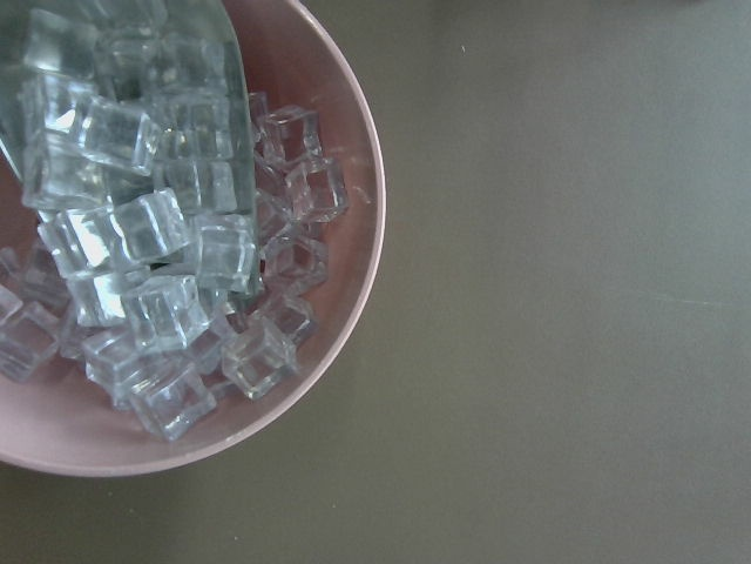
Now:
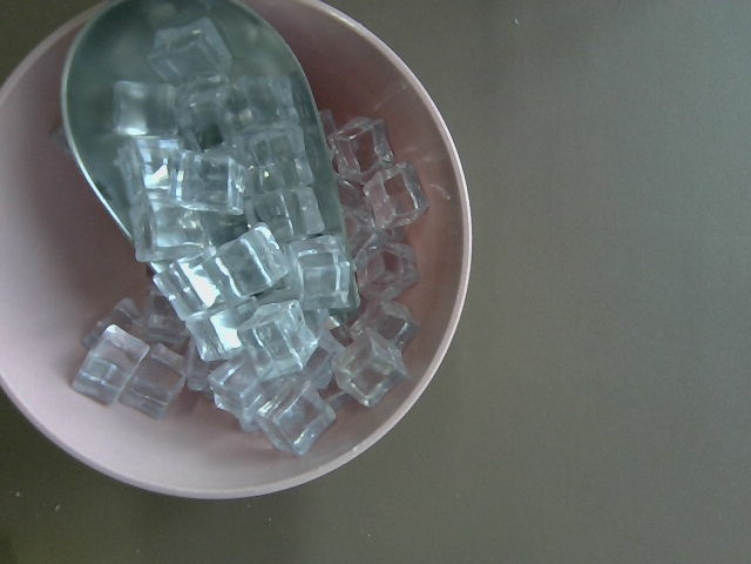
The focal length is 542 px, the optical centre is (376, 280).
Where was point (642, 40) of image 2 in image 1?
[574, 92]
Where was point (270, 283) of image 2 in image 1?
[165, 252]
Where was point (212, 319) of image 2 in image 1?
[97, 281]
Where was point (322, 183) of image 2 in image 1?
[240, 161]
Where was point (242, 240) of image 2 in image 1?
[142, 200]
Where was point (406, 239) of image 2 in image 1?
[322, 236]
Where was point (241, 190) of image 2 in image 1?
[151, 151]
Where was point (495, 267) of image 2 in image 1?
[406, 281]
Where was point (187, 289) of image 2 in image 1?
[74, 246]
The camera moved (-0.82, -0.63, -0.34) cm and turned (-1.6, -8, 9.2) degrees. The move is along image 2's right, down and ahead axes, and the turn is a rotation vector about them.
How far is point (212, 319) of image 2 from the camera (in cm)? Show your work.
In image 1: (97, 281)
Lens distortion: small
Corrected for the turn = (97, 281) rotated by (1.6, 8, -9.2) degrees = (189, 302)
Parallax in x = 189 - 212 = -23 px
Pixels from centre = 189 - 376 = -187 px
Depth = (focal length * move right - pixels from centre * move ahead) / parallax = (542 * (-0.82) - (-187) * (-0.34)) / (-23) = (-444.44 - 63.58) / (-23) = -508.02 / (-23) = 22.1 cm
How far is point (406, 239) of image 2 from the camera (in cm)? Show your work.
In image 1: (322, 236)
Lens distortion: small
Corrected for the turn = (322, 236) rotated by (1.6, 8, -9.2) degrees = (390, 224)
Parallax in x = 390 - 406 = -16 px
Pixels from centre = 390 - 376 = 14 px
Depth = (focal length * move right - pixels from centre * move ahead) / parallax = (542 * (-0.82) - 14 * (-0.34)) / (-16) = (-444.44 - (-4.76)) / (-16) = -439.68 / (-16) = 27.5 cm
